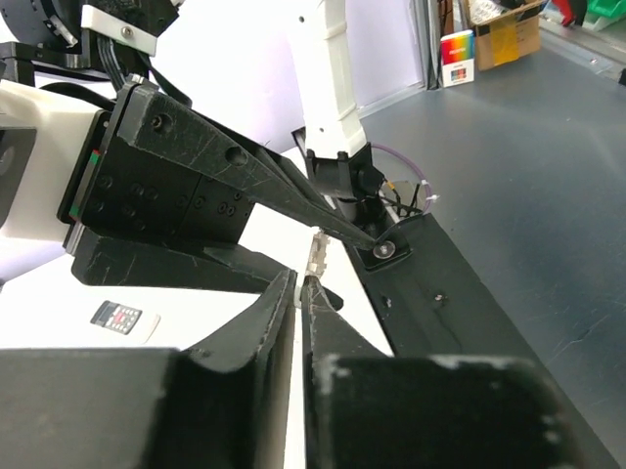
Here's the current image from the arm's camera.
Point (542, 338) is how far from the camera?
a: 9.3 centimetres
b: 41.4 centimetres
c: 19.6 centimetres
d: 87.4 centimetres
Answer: b: 41.4 centimetres
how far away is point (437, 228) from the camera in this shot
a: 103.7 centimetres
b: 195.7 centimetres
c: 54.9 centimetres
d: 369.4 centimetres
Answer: c: 54.9 centimetres
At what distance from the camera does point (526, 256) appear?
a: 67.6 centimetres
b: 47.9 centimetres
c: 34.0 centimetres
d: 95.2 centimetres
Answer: b: 47.9 centimetres
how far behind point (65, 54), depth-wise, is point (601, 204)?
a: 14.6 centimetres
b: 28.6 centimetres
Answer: b: 28.6 centimetres
